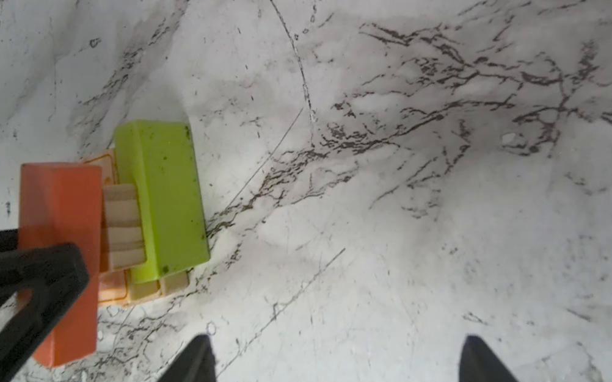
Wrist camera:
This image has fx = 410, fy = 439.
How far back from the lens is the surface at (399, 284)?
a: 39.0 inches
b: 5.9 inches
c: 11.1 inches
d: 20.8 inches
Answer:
b
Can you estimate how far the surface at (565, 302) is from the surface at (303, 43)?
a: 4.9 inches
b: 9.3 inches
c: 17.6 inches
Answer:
a
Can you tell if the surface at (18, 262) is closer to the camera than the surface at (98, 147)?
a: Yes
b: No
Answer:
a
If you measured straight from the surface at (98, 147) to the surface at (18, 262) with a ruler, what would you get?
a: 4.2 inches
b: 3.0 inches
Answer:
a
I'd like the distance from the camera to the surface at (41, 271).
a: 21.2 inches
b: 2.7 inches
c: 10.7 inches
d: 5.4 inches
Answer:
d
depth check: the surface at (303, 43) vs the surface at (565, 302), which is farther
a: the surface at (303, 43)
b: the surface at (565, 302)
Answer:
a
